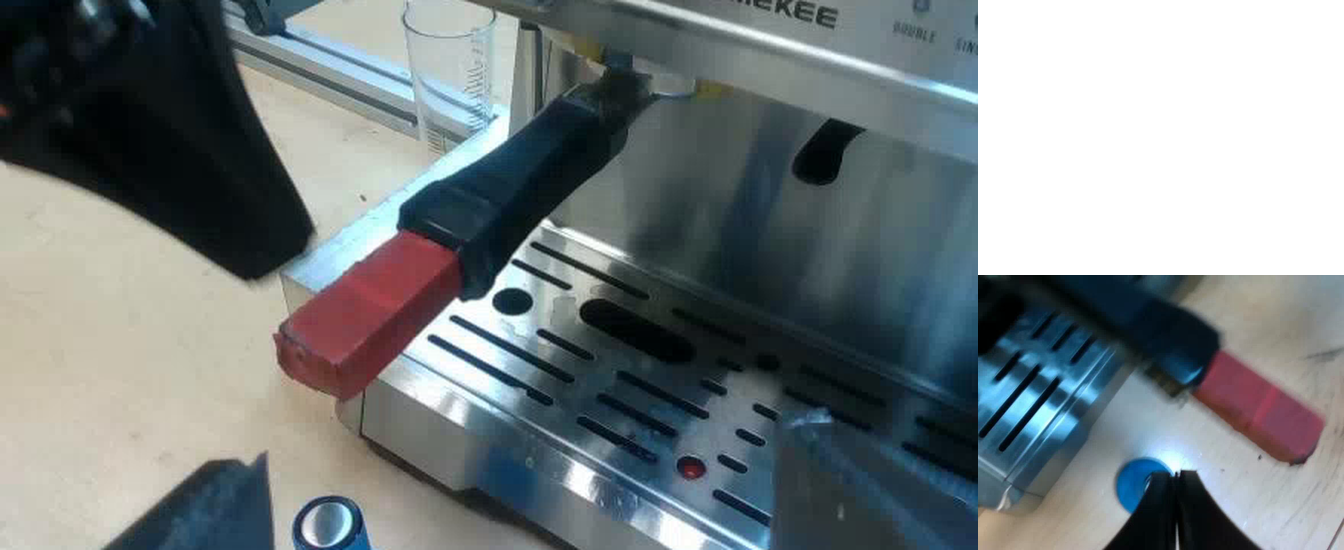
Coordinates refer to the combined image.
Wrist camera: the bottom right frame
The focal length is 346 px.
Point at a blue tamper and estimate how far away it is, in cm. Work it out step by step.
Pixel: (1131, 484)
Endpoints: (1118, 498), (1156, 459)
Size in the image = sqrt((1156 - 1118)**2 + (498 - 459)**2) = 54 px
True size ~ 4.5 cm
Distance from the camera = focal length * true size / size in the image = 346 * 4.5 / 54 = 28.8 cm
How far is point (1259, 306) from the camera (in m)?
0.354
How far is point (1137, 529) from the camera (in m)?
0.081
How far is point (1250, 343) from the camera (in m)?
0.345
